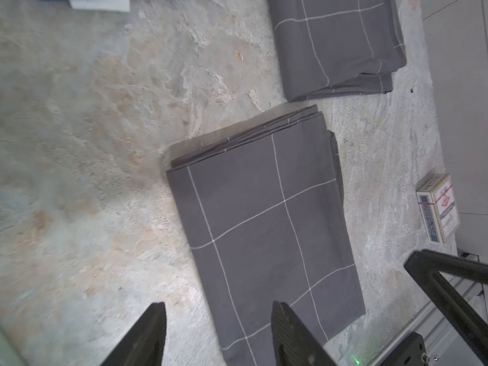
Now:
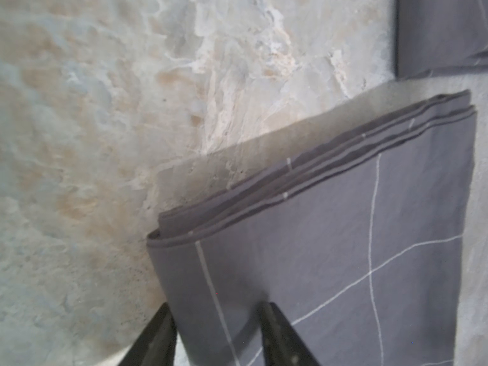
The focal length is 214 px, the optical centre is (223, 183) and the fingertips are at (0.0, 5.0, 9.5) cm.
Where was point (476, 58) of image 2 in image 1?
[331, 89]
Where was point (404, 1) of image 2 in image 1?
[285, 66]
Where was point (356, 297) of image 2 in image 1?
[278, 214]
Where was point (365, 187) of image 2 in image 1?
[268, 150]
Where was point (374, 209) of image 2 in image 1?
[277, 162]
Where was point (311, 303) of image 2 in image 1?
[250, 213]
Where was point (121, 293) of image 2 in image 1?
[153, 203]
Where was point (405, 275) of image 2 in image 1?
[309, 205]
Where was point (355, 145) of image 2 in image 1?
[259, 130]
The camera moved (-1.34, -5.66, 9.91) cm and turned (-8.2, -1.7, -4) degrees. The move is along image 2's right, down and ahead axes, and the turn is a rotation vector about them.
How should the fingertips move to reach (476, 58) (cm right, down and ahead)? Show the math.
In image 1: (331, 89)
Lens distortion: small
Corrected for the turn = (331, 89) rotated by (8.2, 1.7, 4) degrees = (356, 57)
Disparity in x = 356 - 476 = -120 px
Pixels from centre = 356 - 223 = 133 px
Depth = (focal length * move right - pixels from centre * move ahead) / disparity = (214 * (-1.34) - 133 * 9.91) / (-120) = (-286.76 - 1318.03) / (-120) = -1604.79 / (-120) = 13.4 cm
Right of the camera ≈ 15.9 cm
Down from the camera ≈ -7.4 cm
From the fingertips = (right, down, depth) - fingertips = (15.9, -7.4, 13.4) - (0.0, 5.0, 9.5) = (15.9, -12.4, 3.9) cm
Between the fingers? no
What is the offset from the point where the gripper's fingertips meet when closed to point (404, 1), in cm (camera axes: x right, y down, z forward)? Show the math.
In image 1: (285, 66)
Lens distortion: small
Corrected for the turn = (285, 66) rotated by (8.2, 1.7, 4) degrees = (308, 27)
Disparity in x = 308 - 404 = -96 px
Pixels from centre = 308 - 223 = 85 px
Depth = (focal length * move right - pixels from centre * move ahead) / disparity = (214 * (-1.34) - 85 * 9.91) / (-96) = (-286.76 - 842.35) / (-96) = -1129.11 / (-96) = 11.8 cm
Right of the camera ≈ 10.0 cm
Down from the camera ≈ -9.5 cm
From the fingertips = (right, down, depth) - fingertips = (10.0, -9.5, 11.8) - (0.0, 5.0, 9.5) = (10.0, -14.5, 2.3) cm
Between the fingers? no
